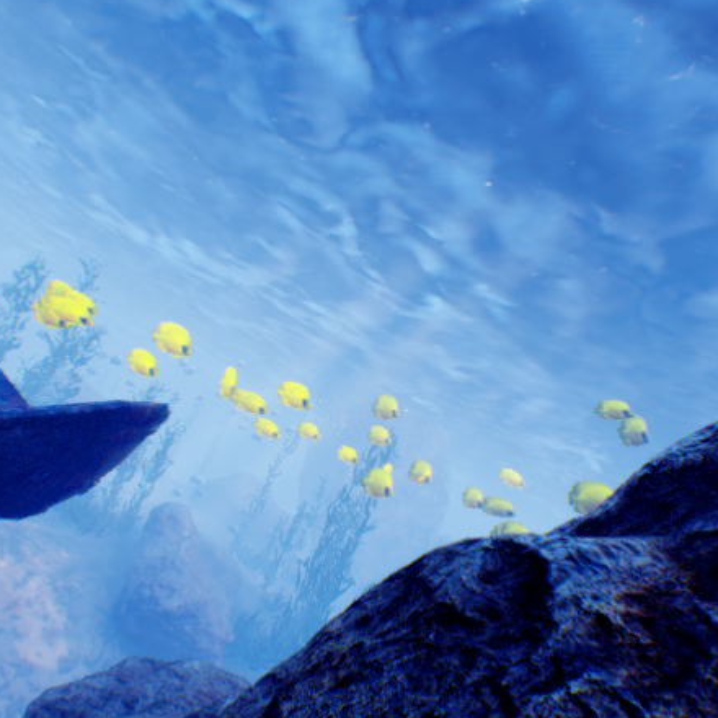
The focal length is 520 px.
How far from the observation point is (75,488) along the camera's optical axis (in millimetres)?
5428

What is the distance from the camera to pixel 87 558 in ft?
47.8

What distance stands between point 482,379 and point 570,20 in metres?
18.0

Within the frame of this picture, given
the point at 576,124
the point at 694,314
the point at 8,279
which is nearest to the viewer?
the point at 576,124

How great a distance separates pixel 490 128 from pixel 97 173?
18.7 meters

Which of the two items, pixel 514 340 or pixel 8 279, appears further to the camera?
pixel 8 279

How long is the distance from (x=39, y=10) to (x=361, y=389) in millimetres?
25220

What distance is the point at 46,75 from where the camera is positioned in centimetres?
1750

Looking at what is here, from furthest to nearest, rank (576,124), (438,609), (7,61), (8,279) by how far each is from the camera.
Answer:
(8,279) → (7,61) → (576,124) → (438,609)

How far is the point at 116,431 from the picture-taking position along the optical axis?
16.3 feet

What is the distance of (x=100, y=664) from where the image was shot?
11.7 metres

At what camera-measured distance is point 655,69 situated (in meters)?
9.25

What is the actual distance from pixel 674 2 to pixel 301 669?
33.5 feet

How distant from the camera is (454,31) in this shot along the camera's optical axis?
10.1 metres

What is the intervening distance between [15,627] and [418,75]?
47.5 ft

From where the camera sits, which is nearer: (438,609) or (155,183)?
(438,609)

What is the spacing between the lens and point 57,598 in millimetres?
12176

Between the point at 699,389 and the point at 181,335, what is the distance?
16787mm

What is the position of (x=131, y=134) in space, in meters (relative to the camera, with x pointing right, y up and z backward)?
(-8.10, 7.86, -18.64)

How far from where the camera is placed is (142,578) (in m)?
14.4

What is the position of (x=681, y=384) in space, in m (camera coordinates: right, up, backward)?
(10.70, -0.93, -18.07)

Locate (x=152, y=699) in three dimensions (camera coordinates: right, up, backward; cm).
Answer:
(-169, -279, -400)

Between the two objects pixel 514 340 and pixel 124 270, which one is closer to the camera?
pixel 514 340
